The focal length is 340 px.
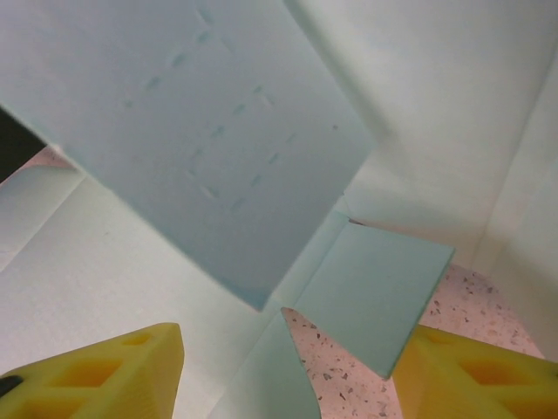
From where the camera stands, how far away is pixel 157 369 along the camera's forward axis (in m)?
0.08

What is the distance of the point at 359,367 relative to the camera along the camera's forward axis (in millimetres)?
177

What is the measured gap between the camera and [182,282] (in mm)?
137

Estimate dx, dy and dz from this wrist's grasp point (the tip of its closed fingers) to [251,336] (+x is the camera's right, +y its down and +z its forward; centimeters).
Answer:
(-1.1, 0.8, 2.6)

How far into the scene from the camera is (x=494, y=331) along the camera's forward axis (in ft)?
0.52

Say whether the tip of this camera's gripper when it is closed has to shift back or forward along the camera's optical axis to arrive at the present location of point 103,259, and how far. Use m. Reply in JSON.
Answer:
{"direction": "forward", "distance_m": 0.063}

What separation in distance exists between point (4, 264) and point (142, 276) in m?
0.09

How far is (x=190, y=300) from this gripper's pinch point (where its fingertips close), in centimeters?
5.3

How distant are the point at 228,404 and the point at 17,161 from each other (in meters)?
0.13

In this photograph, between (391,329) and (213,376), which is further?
(213,376)

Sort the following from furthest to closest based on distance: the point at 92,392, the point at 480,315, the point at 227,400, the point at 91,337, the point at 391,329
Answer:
the point at 480,315
the point at 91,337
the point at 227,400
the point at 391,329
the point at 92,392

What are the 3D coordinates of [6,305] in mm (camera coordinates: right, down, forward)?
(-131, 44, 161)

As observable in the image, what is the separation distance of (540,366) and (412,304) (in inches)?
1.01

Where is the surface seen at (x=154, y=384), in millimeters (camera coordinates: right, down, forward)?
(-28, 39, 76)

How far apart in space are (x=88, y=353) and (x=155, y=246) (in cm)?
7.9

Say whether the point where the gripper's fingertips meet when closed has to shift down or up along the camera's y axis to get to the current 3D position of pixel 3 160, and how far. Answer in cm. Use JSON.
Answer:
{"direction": "up", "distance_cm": 5.6}

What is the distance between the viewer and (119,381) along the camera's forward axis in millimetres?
63

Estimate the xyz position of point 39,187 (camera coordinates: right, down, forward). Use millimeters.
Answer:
(-135, -14, 190)

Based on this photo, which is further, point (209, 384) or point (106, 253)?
point (106, 253)

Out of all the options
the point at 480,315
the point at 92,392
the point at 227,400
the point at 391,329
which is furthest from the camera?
the point at 480,315

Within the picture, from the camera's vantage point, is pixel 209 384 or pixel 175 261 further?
pixel 175 261

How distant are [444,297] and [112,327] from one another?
0.15 metres

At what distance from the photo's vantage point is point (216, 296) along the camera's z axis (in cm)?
13.0

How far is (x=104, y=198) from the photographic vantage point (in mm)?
175

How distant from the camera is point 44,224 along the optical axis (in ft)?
0.59

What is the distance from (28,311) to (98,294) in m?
0.04

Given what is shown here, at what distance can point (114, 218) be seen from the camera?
6.53 inches
